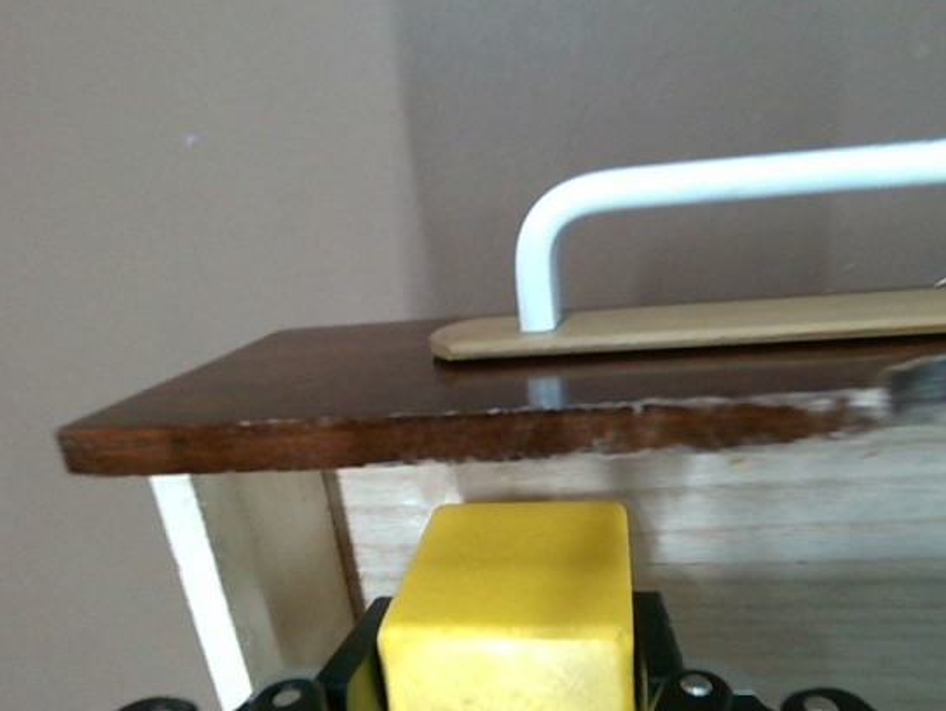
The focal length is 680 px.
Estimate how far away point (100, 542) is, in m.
0.362
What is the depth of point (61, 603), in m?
0.381
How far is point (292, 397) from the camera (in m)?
0.121
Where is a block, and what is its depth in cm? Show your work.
Pixel: (508, 628)
Opposite edges: (381, 651), (632, 647)
Apparent size = √((632 - 381)² + (651 - 647)²) = 251 px
Actual size ≈ 4.9 cm
Distance from the camera = focal length × actual size / apparent size = 680 × 4.9 / 251 = 13.3 cm
